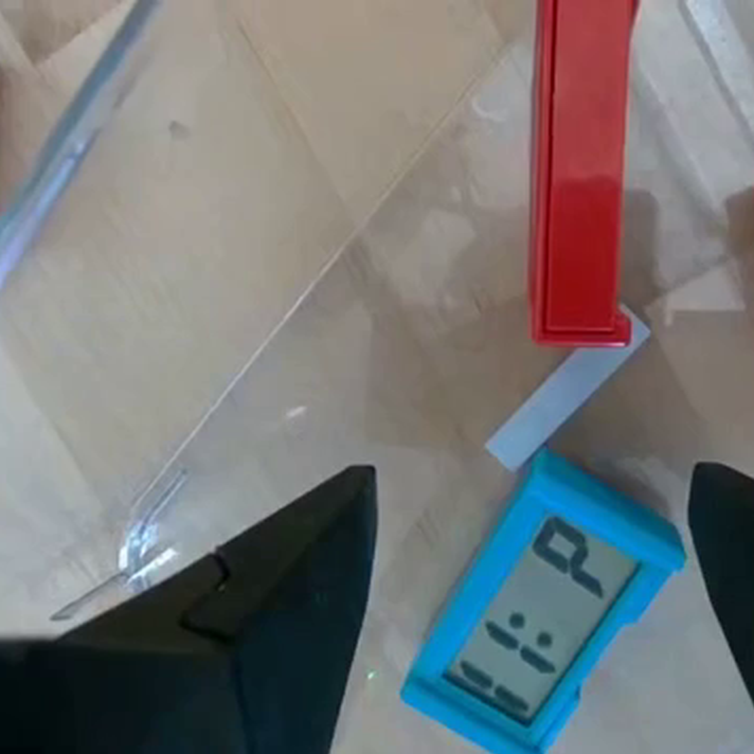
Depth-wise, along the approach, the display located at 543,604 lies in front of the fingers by 2.0 centimetres.
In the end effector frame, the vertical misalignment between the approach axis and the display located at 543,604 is 3.8 centimetres down.
